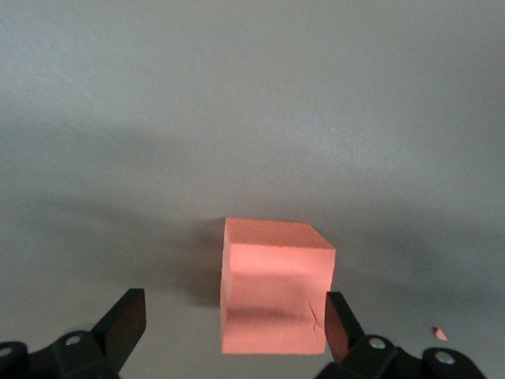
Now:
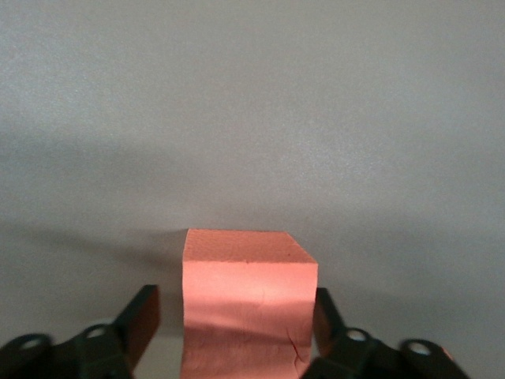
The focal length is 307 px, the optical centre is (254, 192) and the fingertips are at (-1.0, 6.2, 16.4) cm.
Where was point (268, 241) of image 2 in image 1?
[293, 230]
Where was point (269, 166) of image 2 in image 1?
[295, 167]
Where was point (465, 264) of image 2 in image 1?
[463, 255]
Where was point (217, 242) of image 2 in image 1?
[252, 229]
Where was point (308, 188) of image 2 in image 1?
[327, 186]
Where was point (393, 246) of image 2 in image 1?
[399, 238]
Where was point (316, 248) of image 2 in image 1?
[333, 238]
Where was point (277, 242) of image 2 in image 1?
[301, 231]
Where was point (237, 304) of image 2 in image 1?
[271, 279]
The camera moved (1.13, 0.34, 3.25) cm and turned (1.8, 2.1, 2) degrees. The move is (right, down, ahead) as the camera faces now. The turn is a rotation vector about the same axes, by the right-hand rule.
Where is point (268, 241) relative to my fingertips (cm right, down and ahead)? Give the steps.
Match in image 1: (293, 230)
Lens distortion: small
Without the rotation = (293, 230) rotated by (-1.8, -2.1, -2) degrees = (283, 238)
Parallax in x = 283 - 268 = 15 px
Pixels from centre = 283 - 254 = 29 px
Depth = (focal length * move right - pixels from centre * move ahead) / parallax = (307 * 1.13 - 29 * 3.25) / 15 = (346.91 - 94.25) / 15 = 252.66 / 15 = 16.8 cm
Right of the camera = (x - centre x) * depth / focal length = (268 - 254) * 16.8 / 307 = 0.8 cm
Down from the camera = (y - centre y) * depth / focal length = (241 - 192) * 16.8 / 307 = 2.7 cm
From the fingertips = (right, down, depth) - fingertips = (0.8, 2.7, 16.8) - (-1.0, 6.2, 16.4) = (1.8, -3.5, 0.4) cm
Between the fingers? no
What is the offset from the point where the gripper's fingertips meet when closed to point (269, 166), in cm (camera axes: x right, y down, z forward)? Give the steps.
Match in image 1: (295, 167)
Lens distortion: small
Without the rotation = (295, 167) rotated by (-1.8, -2.1, -2) degrees = (283, 176)
Parallax in x = 283 - 269 = 14 px
Pixels from centre = 283 - 254 = 29 px
Depth = (focal length * move right - pixels from centre * move ahead) / parallax = (307 * 1.13 - 29 * 3.25) / 14 = (346.91 - 94.25) / 14 = 252.66 / 14 = 18.0 cm
Right of the camera = (x - centre x) * depth / focal length = (269 - 254) * 18.0 / 307 = 0.9 cm
Down from the camera = (y - centre y) * depth / focal length = (166 - 192) * 18.0 / 307 = -1.5 cm
From the fingertips = (right, down, depth) - fingertips = (0.9, -1.5, 18.0) - (-1.0, 6.2, 16.4) = (1.9, -7.7, 1.6) cm
Between the fingers? no
